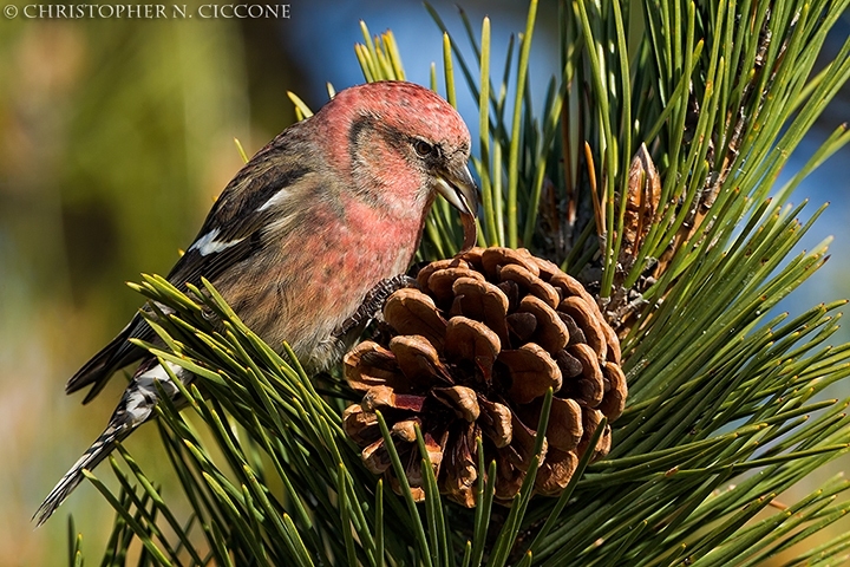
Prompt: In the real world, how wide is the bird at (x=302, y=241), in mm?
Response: Maybe 56 millimeters.

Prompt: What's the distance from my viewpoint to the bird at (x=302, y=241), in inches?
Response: The camera is 15.6 inches from the bird at (x=302, y=241).

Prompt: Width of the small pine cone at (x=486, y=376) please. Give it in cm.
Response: Roughly 6.0 centimeters.

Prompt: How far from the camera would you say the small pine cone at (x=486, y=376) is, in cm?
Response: It's 28.8 centimeters away.

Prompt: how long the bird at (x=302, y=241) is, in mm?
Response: Approximately 173 millimeters.

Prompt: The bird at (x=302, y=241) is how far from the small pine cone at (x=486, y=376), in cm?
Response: Looks like 12.2 centimeters.

